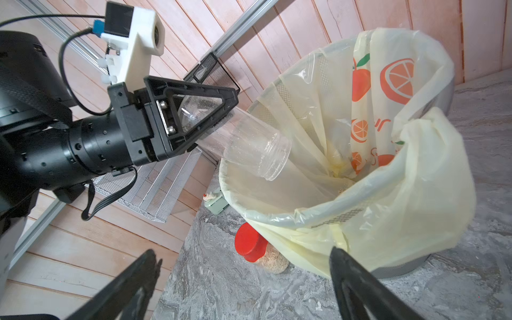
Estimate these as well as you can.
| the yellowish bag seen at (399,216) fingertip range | 4 in |
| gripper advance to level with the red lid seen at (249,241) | 8 in |
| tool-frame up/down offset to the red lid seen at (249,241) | down: 8 in |
